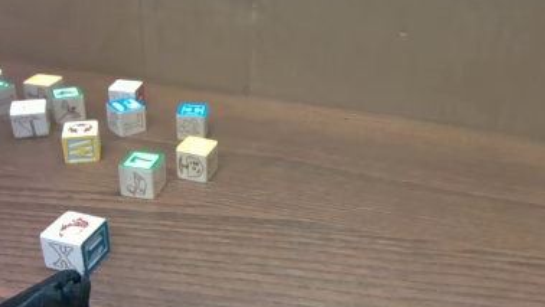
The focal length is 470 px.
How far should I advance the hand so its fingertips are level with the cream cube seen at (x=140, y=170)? 27.6 centimetres
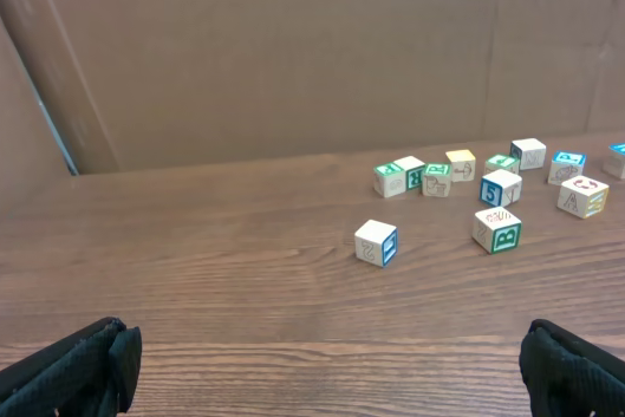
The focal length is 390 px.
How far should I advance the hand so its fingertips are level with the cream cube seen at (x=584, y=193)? 27.9 centimetres
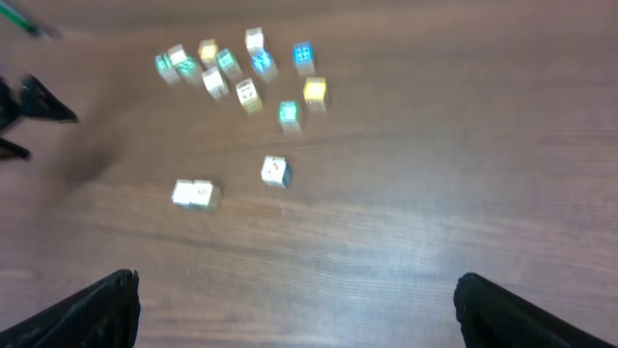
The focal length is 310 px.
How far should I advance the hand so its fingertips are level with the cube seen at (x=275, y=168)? 33.1 centimetres
